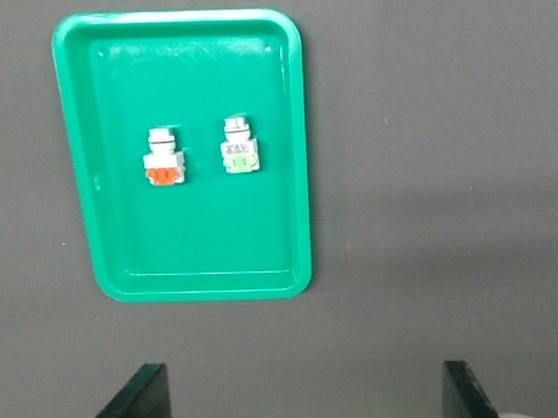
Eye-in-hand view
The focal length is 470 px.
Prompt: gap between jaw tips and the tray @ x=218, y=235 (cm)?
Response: About 44.2cm

